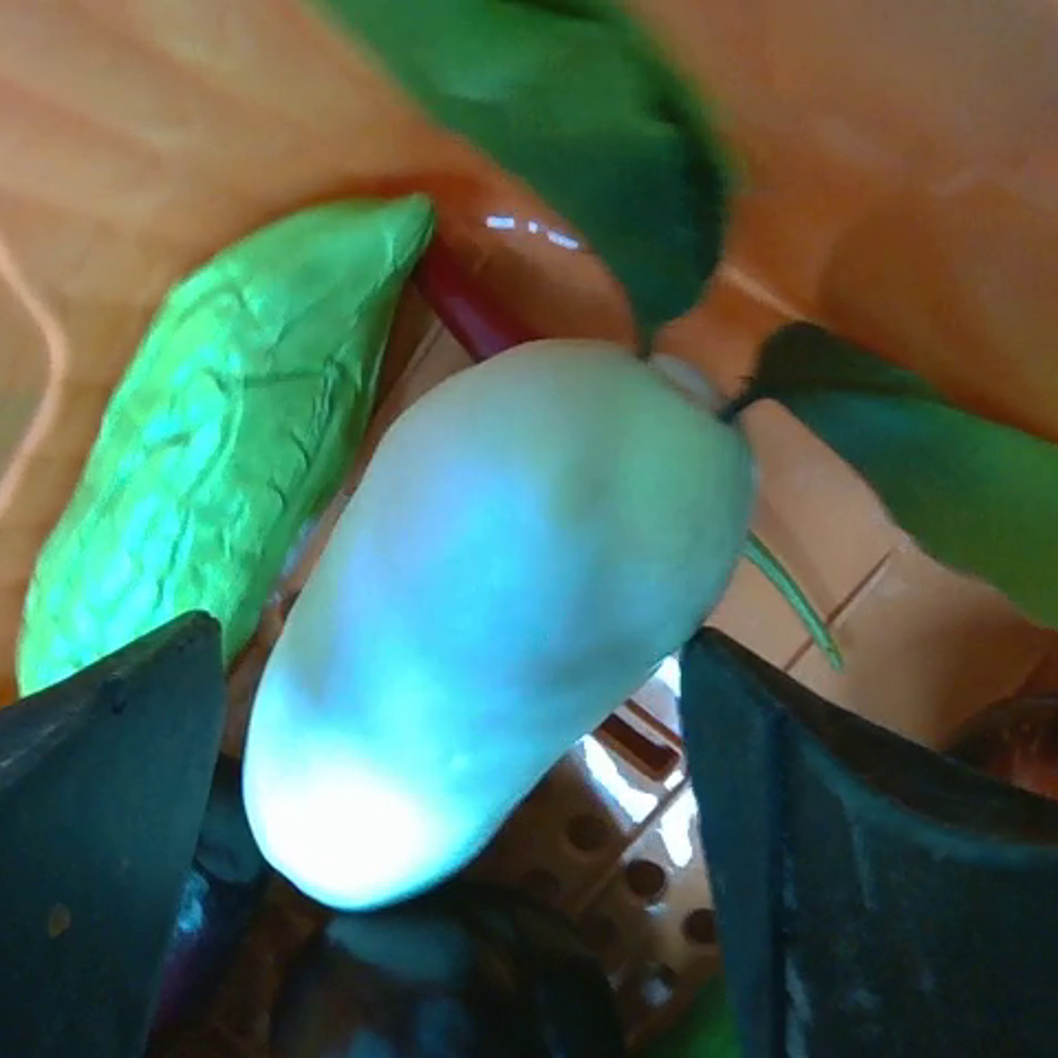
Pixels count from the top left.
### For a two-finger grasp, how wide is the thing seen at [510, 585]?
0.054m

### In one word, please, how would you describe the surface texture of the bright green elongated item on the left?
Wrinkled

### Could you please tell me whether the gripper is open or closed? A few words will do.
It is open

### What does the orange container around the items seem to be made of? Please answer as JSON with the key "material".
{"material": "plastic"}

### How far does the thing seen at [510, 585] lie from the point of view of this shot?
0.139m

